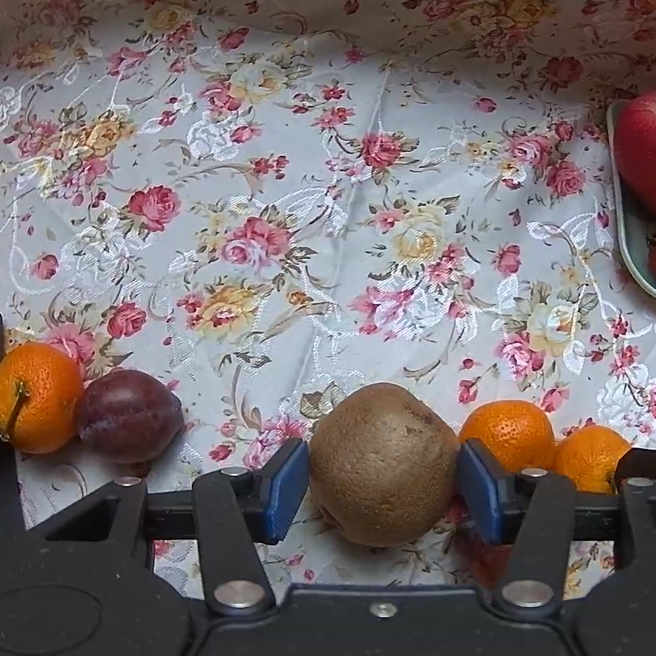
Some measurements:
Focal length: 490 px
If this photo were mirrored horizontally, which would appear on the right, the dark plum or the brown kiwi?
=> the dark plum
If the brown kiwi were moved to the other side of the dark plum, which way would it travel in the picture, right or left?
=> left
